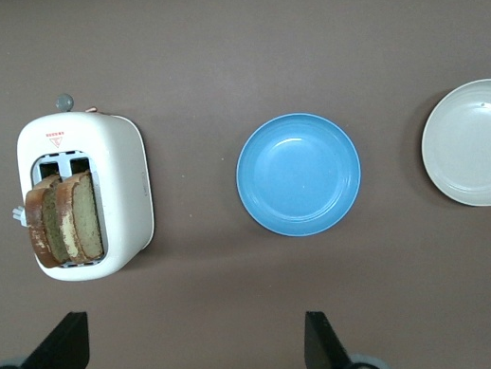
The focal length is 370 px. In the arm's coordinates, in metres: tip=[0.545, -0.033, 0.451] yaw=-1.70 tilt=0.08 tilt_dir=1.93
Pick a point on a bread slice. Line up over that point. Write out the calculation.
Bread slice: at (76, 202)
Where the gripper would land: (234, 183)
Gap right in the image: about -0.176 m
Gap up in the image: about 0.006 m (measured parallel to the ground, though from here the point appears below the landing spot)
Image right, in the arm's axes = (cos(yaw), sin(yaw)) = (cos(-1.70), sin(-1.70)) = (-0.129, -0.992)
Image up, in the arm's axes = (-sin(yaw), cos(yaw)) = (0.992, -0.129)
Move = gap right * image right + gap up * image up = -0.176 * (-0.129, -0.992) + 0.006 * (0.992, -0.129) = (0.029, 0.174) m
Target = tip + move = (0.545, -0.033) + (0.029, 0.174) = (0.574, 0.141) m
Distance to move = sqrt(0.029^2 + 0.174^2) = 0.176 m
Already lined up (within 0.02 m)? 0.176 >= 0.02, so no
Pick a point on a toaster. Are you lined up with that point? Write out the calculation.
Toaster: at (64, 143)
Where the gripper would land: (234, 183)
Gap right in the image: about -0.209 m
Gap up in the image: about 0.074 m
Image right, in the arm's axes = (cos(yaw), sin(yaw)) = (cos(-1.70), sin(-1.70)) = (-0.129, -0.992)
Image up, in the arm's axes = (-sin(yaw), cos(yaw)) = (0.992, -0.129)
Move = gap right * image right + gap up * image up = -0.209 * (-0.129, -0.992) + 0.074 * (0.992, -0.129) = (0.100, 0.198) m
Target = tip + move = (0.545, -0.033) + (0.100, 0.198) = (0.645, 0.165) m
Distance to move = sqrt(0.100^2 + 0.198^2) = 0.222 m
Lined up (within 0.02 m)? 0.222 >= 0.02, so no
